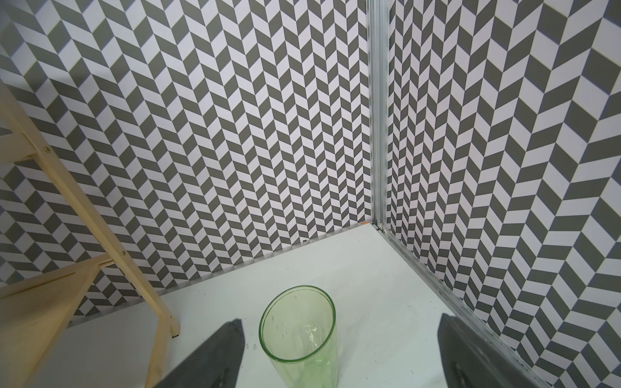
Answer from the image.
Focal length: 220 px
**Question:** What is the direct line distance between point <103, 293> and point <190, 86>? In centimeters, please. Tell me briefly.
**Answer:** roughly 43.0 cm

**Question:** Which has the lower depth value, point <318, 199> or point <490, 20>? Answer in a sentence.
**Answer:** It looks like point <490, 20> is nearer.

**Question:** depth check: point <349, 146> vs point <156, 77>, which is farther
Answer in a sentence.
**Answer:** Point <349, 146> is further.

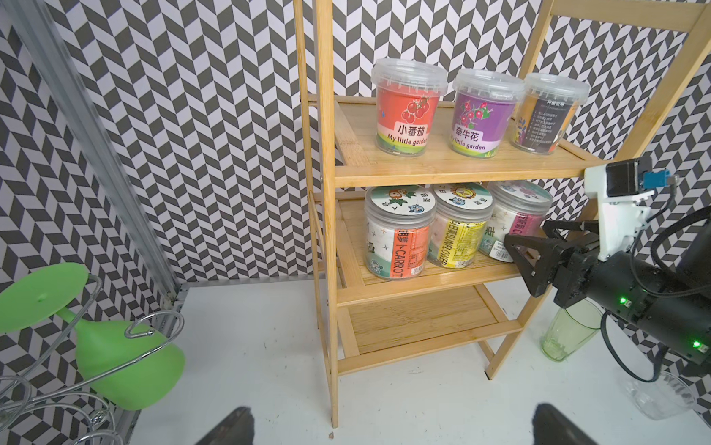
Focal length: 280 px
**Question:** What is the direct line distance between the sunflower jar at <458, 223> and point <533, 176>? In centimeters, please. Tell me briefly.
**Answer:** roughly 8.8 cm

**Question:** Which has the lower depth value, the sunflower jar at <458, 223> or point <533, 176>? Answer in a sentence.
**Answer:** It looks like point <533, 176> is nearer.

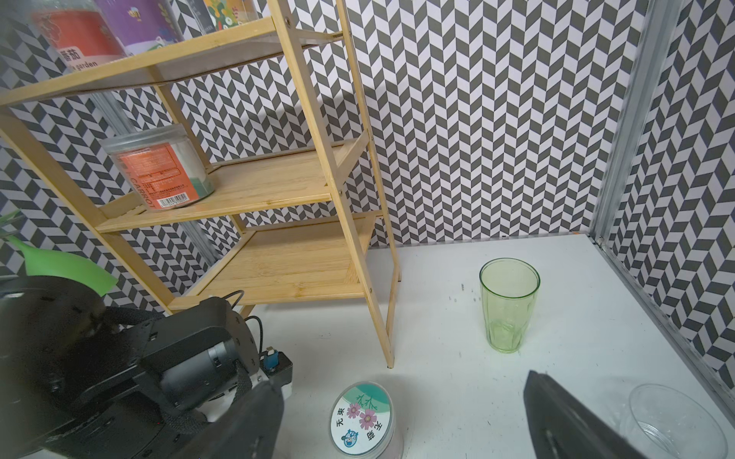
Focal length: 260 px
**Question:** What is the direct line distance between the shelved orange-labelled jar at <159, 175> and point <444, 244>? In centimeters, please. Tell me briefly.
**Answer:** roughly 58.4 cm

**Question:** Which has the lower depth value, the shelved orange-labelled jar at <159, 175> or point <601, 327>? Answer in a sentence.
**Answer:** It looks like the shelved orange-labelled jar at <159, 175> is nearer.

